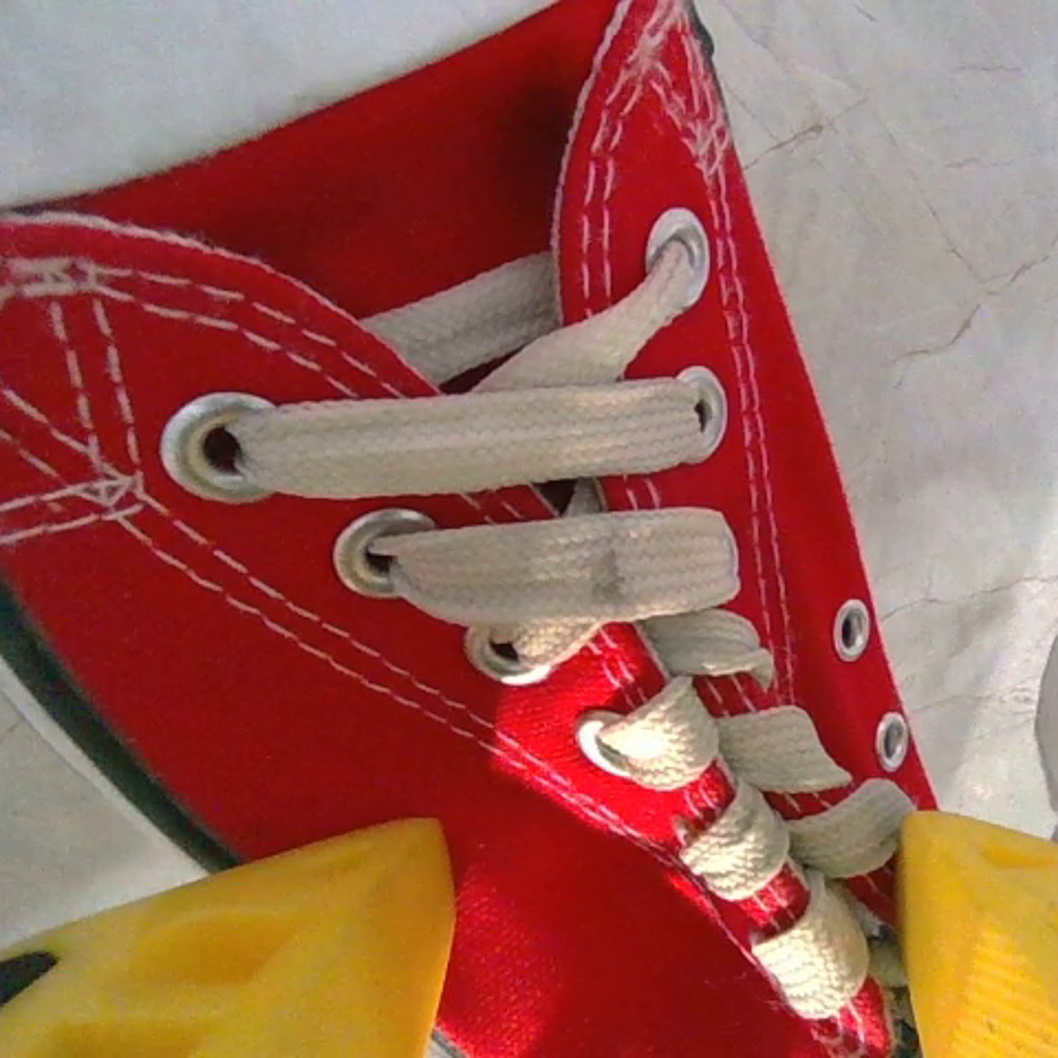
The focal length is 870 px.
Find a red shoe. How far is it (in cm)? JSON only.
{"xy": [640, 710], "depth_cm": 8.0}
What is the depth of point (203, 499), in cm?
6.9
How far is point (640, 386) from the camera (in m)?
0.08
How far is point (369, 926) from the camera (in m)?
0.07
